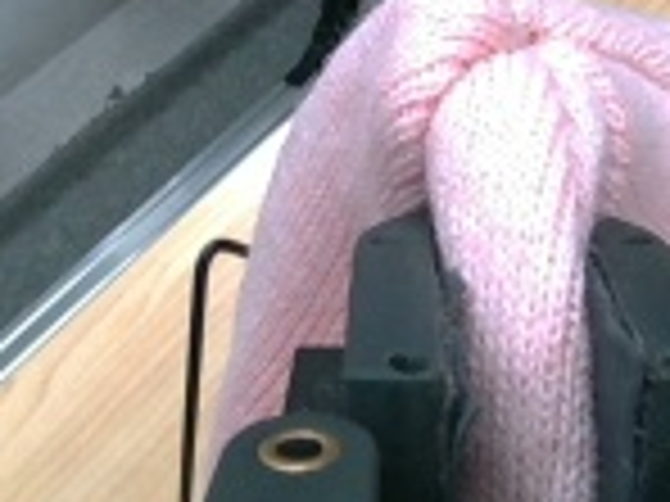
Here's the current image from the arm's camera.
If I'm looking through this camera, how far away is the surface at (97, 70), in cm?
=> Estimated at 158.5 centimeters.
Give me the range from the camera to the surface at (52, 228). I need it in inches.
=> It's roughly 54.2 inches from the lens.
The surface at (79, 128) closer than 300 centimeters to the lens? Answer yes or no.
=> Yes.
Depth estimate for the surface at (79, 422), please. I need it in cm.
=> Roughly 43.4 centimeters from the viewpoint.
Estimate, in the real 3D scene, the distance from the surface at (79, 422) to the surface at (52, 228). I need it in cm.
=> Straight line: 98.7 centimeters.
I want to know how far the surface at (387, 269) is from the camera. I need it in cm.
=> It's about 9.3 centimeters away.
